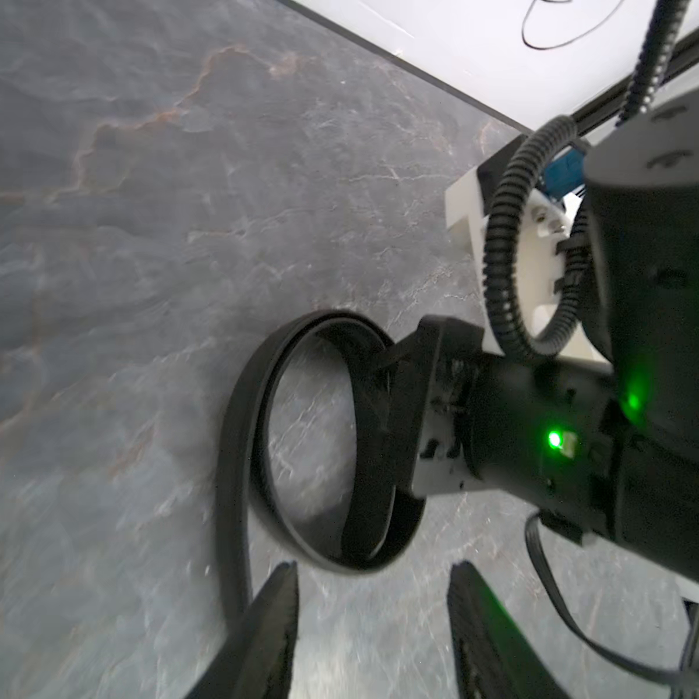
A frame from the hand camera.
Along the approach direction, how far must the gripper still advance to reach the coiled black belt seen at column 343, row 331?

I'd say 163 mm.

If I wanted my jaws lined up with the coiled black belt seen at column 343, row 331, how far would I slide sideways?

Roughly 18 mm to the left for the coiled black belt seen at column 343, row 331.

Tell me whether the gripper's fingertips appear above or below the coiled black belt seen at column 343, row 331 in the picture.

In the picture, the gripper's fingertips are below the coiled black belt seen at column 343, row 331.

